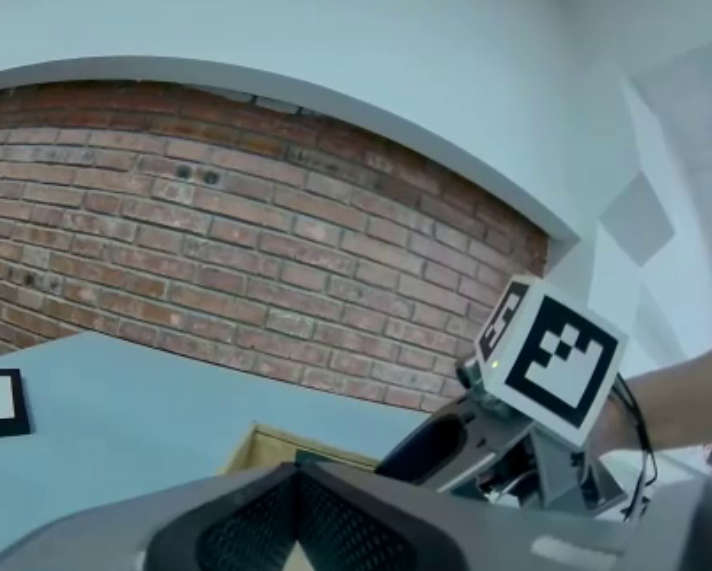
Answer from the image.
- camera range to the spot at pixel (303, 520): 80mm.
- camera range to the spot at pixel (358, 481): 84mm.
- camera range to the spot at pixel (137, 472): 163mm.
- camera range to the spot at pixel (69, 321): 432mm.
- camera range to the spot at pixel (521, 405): 116mm.
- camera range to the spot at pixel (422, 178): 742mm.
